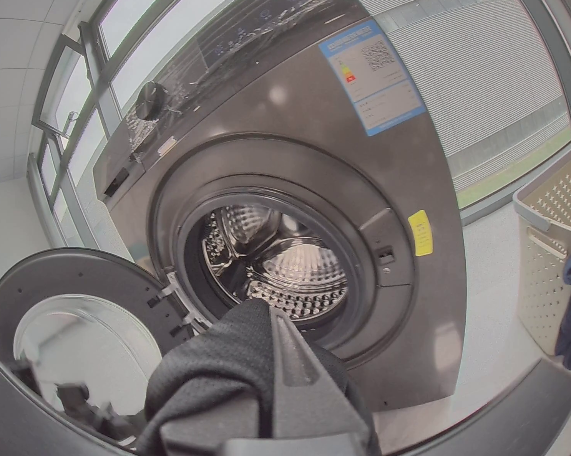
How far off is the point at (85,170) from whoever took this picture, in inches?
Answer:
55.1 inches.
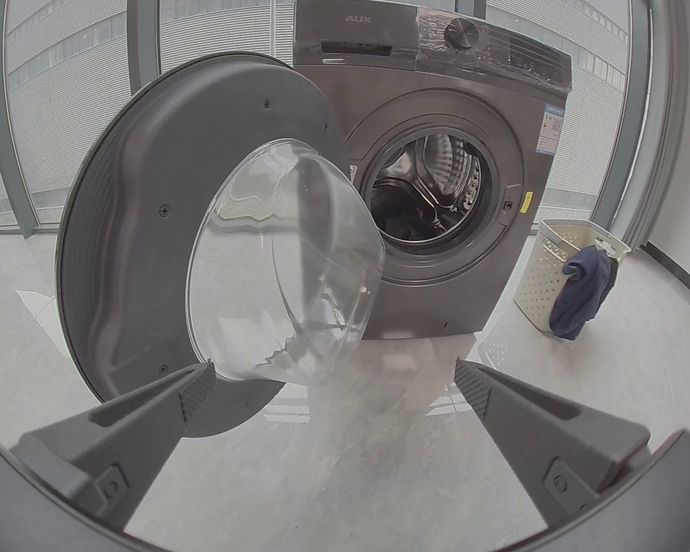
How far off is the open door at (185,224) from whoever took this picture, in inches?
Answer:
5.9 inches.
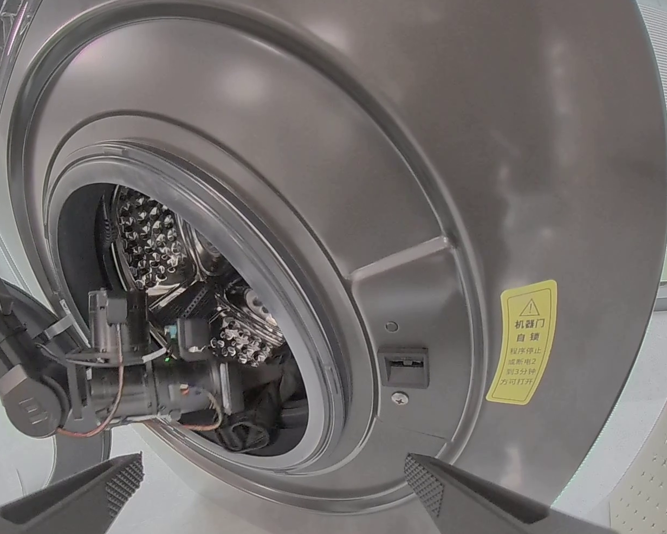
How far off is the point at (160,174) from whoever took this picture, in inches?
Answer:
4.5 inches.
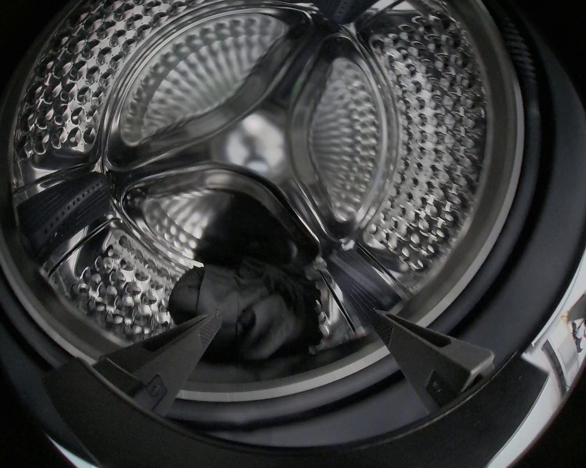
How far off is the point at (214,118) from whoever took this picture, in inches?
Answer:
6.2 inches.
